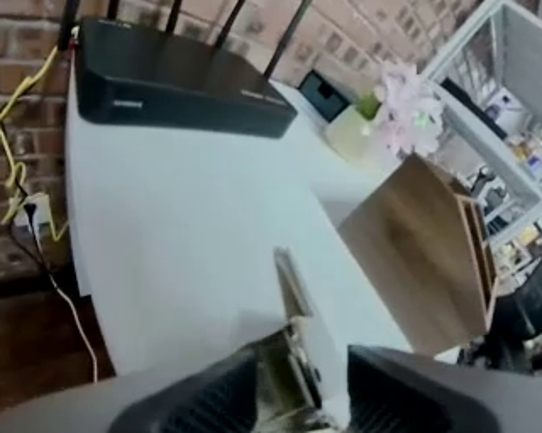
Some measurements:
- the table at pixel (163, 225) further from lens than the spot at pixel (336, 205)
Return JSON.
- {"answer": false}
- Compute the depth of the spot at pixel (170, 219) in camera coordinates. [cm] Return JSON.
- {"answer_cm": 16.3}
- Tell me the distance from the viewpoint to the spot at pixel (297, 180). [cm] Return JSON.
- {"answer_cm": 29.0}
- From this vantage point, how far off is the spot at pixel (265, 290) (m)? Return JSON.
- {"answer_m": 0.166}
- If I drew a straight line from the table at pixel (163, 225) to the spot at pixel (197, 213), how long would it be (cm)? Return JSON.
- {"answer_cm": 2.8}
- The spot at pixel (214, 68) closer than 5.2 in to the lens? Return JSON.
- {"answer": false}
